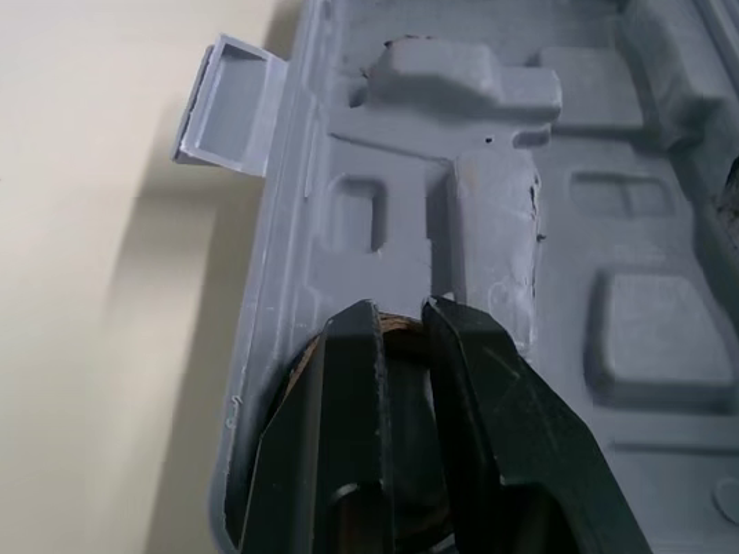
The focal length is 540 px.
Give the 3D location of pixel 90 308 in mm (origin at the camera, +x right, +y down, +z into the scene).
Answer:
(-63, 7, 119)

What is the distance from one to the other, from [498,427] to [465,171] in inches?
3.07

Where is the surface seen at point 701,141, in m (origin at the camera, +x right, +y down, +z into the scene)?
(0.087, -0.036, 0.142)

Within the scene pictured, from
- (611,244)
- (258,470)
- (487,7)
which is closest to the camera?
(258,470)

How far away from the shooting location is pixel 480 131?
0.471 feet

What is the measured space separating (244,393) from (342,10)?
0.13m

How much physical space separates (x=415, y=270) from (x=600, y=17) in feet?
0.39

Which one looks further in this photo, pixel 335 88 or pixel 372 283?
pixel 335 88

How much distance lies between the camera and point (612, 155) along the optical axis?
0.465 feet

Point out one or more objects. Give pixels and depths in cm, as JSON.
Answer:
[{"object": "brownish tape roll", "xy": [400, 331], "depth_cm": 10.3}]

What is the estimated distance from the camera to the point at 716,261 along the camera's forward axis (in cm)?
12.5

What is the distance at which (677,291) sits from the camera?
11.9cm

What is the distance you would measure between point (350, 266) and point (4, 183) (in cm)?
9.7

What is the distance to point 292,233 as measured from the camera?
0.386 ft

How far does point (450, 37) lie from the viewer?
0.564ft

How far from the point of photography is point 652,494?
0.321 feet

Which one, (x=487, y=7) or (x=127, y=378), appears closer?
(x=127, y=378)

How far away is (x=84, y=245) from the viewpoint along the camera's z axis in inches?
5.02
